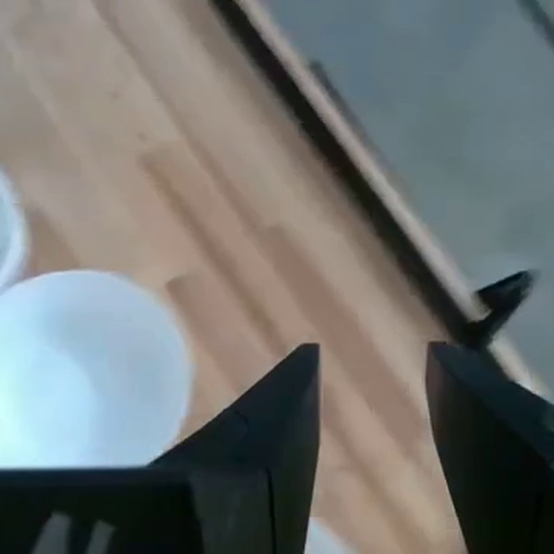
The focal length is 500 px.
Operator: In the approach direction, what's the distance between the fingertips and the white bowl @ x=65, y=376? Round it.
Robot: 24 centimetres
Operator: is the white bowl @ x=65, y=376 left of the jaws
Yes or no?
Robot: yes
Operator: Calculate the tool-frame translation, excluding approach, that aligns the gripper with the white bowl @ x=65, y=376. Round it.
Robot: 22 centimetres left; 15 centimetres down
